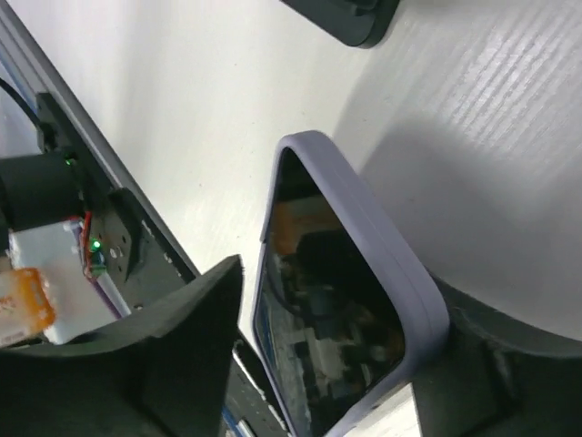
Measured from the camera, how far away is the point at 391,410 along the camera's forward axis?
0.172 m

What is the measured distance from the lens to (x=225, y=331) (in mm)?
124

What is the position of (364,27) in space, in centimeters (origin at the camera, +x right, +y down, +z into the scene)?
(2.4, -6.3, 12.9)

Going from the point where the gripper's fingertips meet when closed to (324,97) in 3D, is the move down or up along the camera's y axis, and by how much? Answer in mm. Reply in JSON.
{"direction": "up", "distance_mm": 65}

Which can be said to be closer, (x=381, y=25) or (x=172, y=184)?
(x=381, y=25)

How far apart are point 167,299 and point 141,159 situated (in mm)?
212

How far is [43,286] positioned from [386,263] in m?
0.662

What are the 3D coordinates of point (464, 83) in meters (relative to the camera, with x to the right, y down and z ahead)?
(0.053, -0.041, 0.115)

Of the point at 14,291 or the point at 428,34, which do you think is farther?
the point at 14,291

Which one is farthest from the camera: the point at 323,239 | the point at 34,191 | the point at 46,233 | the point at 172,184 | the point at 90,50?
the point at 46,233

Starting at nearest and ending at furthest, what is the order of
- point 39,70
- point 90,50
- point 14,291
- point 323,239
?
1. point 323,239
2. point 90,50
3. point 39,70
4. point 14,291

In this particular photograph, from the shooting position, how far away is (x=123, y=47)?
0.873ft

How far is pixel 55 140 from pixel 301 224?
358 millimetres

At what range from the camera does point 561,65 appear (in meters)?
0.096

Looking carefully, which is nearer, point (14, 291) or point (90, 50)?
point (90, 50)

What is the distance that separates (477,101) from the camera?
113 millimetres

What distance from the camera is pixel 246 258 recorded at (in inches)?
8.88

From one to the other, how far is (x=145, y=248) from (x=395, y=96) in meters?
0.245

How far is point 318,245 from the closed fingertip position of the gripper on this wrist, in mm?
34

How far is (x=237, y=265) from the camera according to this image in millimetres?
143

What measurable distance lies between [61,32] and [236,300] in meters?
0.314

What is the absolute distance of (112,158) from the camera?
0.331 metres

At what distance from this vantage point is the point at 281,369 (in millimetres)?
155

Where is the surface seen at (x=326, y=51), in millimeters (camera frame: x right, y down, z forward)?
(14, -63, 149)

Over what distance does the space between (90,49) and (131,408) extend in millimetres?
309

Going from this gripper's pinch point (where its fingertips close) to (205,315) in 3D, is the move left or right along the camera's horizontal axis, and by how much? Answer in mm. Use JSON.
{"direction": "left", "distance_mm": 33}

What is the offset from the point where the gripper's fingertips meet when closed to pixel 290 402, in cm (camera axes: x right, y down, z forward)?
(-1.1, 5.6, 0.6)
